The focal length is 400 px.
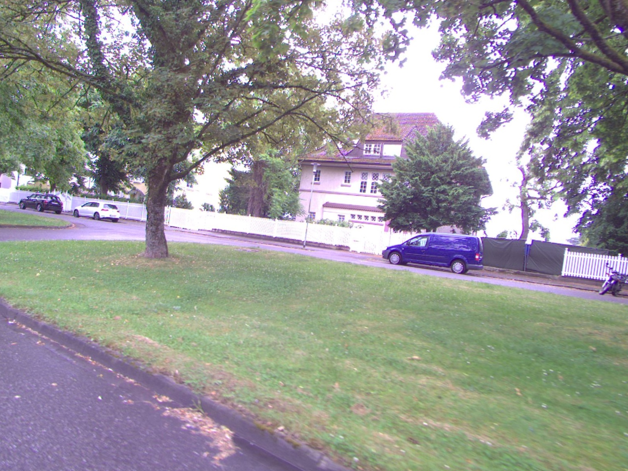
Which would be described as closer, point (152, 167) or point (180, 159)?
point (180, 159)

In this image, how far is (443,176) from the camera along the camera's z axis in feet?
78.8

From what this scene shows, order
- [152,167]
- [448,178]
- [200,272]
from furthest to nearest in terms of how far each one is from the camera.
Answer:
[448,178] > [152,167] > [200,272]

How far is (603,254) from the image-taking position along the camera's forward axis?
20.6m

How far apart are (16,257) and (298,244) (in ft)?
64.4

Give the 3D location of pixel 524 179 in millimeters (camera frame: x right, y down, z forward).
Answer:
(20423, -5228, 39592)

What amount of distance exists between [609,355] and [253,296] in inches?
229

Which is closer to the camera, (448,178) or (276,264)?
(276,264)

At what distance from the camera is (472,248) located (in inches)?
734

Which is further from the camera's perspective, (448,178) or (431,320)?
(448,178)

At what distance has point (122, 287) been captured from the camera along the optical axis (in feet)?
25.2

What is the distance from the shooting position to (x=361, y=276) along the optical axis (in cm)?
1187

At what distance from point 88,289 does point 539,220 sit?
40988 mm

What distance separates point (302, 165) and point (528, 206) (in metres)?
22.2

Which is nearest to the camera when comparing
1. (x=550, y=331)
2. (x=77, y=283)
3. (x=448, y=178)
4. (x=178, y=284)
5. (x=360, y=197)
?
(x=550, y=331)

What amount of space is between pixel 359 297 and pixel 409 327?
2256 millimetres

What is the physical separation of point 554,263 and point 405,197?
28.0 feet

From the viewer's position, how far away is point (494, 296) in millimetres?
10194

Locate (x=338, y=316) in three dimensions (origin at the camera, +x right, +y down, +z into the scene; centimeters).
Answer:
(42, 133, 687)

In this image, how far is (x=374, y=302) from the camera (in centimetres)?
821

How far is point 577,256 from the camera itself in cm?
2100

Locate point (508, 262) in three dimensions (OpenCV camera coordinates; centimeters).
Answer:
(1081, 145, 2262)

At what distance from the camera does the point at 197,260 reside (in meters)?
11.8
